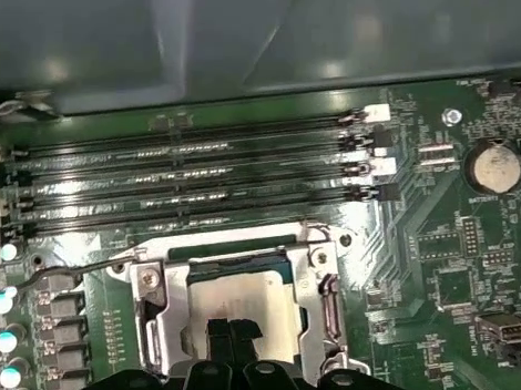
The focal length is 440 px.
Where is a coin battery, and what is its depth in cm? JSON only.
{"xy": [490, 167], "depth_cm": 18.0}
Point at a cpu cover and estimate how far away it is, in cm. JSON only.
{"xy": [166, 319], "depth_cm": 17.2}
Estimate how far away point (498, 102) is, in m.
0.19
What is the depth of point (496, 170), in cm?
18.0
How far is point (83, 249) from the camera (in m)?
0.18
